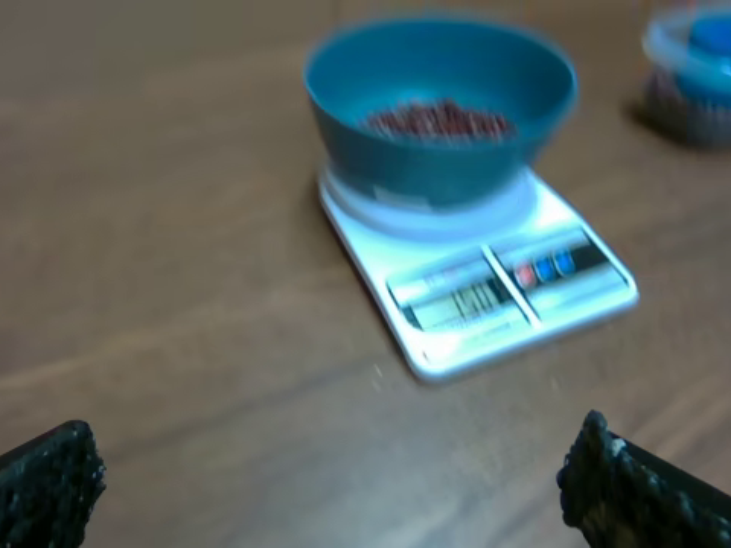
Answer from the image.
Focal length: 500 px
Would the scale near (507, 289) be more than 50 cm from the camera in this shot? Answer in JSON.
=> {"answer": false}
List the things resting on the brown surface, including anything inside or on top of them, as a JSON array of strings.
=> ["white digital scale", "teal bowl", "small dark red pieces", "clear container with something blue"]
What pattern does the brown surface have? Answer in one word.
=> Woodgrain
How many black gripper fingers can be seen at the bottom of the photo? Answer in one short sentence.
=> There are two black gripper fingers.
